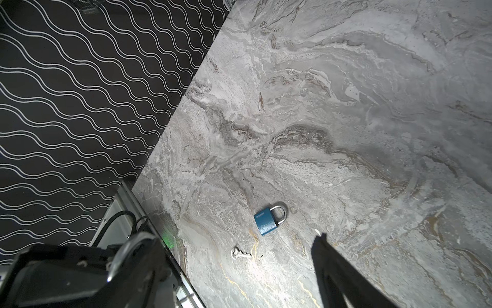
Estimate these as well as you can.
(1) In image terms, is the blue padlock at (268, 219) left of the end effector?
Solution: No.
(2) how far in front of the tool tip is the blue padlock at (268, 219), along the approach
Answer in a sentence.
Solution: The fingertips would draw even with the blue padlock at (268, 219) after a forward move of 16.7 centimeters.
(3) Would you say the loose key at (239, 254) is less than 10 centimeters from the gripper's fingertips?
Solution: No.
